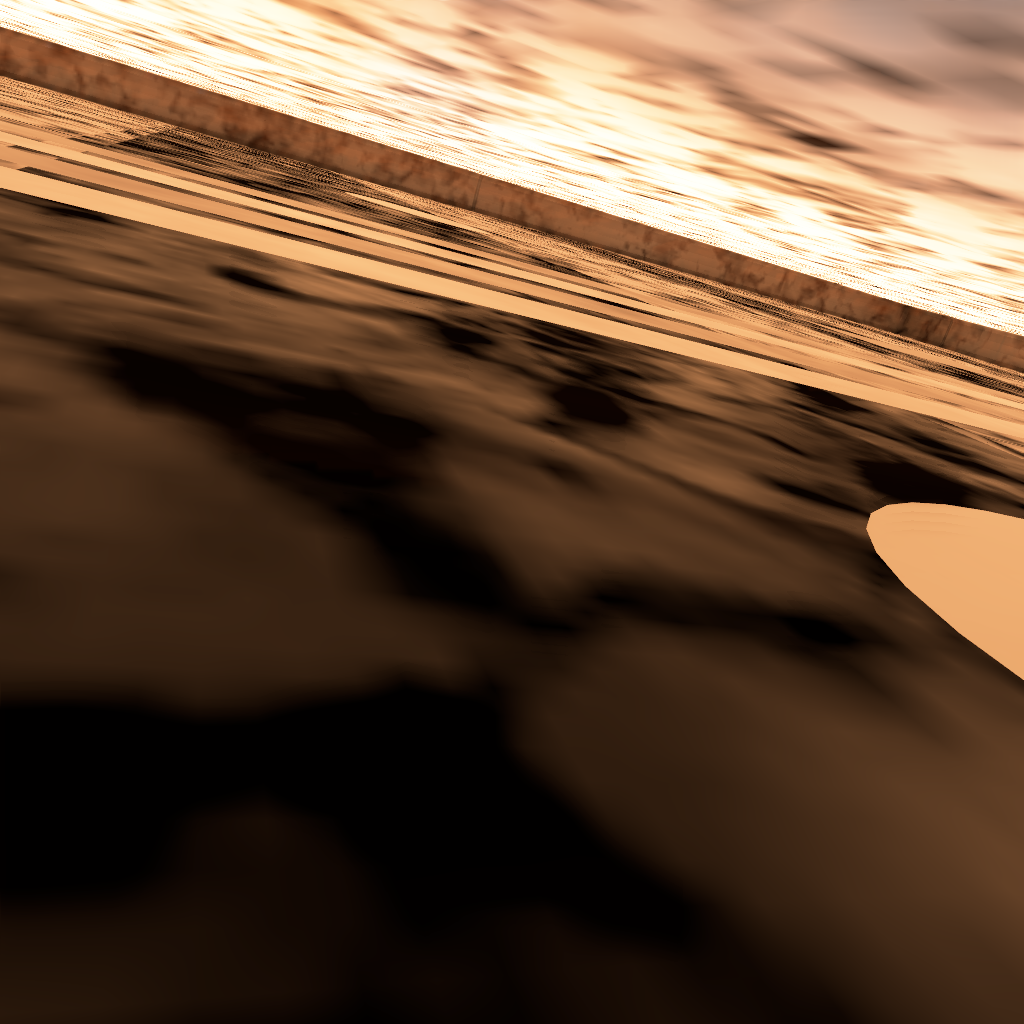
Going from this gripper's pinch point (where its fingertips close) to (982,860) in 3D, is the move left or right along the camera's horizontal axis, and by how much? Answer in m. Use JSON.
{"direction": "right", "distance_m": 0.016}

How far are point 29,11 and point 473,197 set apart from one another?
83.2cm

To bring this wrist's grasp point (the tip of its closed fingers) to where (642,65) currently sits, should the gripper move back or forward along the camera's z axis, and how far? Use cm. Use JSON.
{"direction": "forward", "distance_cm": 5.7}

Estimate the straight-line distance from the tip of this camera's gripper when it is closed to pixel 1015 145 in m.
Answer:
0.145

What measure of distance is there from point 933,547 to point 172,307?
0.294 feet

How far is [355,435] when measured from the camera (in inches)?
2.88

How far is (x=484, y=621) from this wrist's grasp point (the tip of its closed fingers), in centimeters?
10.2

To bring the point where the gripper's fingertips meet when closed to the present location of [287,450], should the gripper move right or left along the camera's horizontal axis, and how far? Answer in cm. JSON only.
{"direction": "left", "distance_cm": 2.2}

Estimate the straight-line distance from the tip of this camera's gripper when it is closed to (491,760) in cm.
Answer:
11.3

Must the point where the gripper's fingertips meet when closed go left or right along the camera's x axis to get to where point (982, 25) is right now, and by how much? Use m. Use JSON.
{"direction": "right", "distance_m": 0.057}

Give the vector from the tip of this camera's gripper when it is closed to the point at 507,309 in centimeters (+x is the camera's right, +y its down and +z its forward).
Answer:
(-0.6, -7.6, 5.0)

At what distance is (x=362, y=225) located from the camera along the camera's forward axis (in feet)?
1.089

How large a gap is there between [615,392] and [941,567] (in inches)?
2.26

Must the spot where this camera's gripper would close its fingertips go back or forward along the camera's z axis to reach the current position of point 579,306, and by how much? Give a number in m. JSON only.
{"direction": "forward", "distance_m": 0.112}

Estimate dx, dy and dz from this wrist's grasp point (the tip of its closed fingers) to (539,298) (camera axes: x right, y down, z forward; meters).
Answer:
(0.003, -0.091, 0.100)

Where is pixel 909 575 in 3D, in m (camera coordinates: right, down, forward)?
(0.037, 0.006, 0.080)

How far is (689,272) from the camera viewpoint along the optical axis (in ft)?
5.237

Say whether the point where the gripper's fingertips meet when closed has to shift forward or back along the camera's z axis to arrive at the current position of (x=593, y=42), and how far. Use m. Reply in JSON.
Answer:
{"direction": "forward", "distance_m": 0.048}

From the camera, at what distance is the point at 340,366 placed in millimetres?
96

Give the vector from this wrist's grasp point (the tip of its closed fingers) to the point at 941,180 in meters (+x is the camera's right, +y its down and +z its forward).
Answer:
(0.113, -0.121, 0.092)
